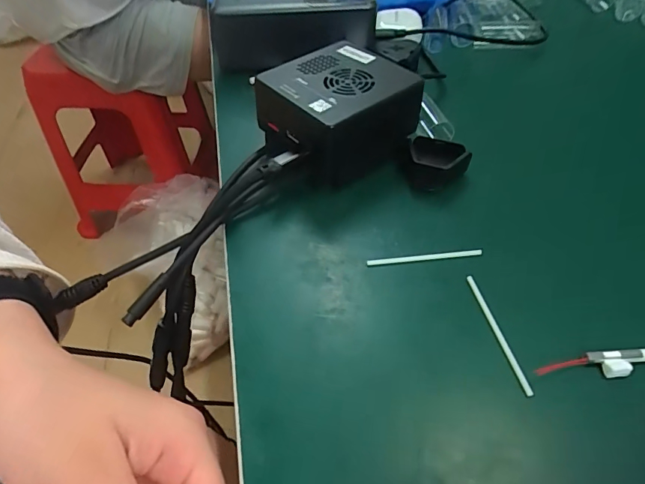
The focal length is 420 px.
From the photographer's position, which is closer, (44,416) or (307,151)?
(44,416)

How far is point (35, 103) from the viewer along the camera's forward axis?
90.9 centimetres

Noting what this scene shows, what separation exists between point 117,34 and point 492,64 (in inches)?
27.19

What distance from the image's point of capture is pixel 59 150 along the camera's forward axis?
98.2 centimetres

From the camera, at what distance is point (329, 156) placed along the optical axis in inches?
9.53

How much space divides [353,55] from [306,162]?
83 mm

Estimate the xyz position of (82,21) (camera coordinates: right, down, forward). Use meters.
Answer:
(-0.398, -0.366, 0.681)

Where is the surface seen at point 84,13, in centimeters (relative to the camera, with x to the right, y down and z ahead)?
(-39.5, -38.0, 68.0)

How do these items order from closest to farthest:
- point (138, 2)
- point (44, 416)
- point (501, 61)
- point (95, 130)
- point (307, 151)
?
point (44, 416) < point (307, 151) < point (501, 61) < point (138, 2) < point (95, 130)

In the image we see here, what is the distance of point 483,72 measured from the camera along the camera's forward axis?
0.418 m

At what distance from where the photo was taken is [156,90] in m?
0.830

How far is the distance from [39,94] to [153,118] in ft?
0.804

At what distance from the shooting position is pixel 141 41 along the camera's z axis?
77.8 centimetres

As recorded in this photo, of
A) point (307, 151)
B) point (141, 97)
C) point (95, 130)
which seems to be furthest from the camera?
point (95, 130)

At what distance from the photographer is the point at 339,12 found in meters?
0.344

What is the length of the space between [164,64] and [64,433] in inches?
30.86

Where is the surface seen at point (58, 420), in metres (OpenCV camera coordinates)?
(-0.090, 0.061, 0.139)

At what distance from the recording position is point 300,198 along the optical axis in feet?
0.844

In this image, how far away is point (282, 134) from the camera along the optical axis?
257 mm

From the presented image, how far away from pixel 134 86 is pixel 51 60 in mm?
215

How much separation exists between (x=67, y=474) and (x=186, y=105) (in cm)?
120.2

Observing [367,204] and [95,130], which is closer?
[367,204]

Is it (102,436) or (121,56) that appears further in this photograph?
(121,56)
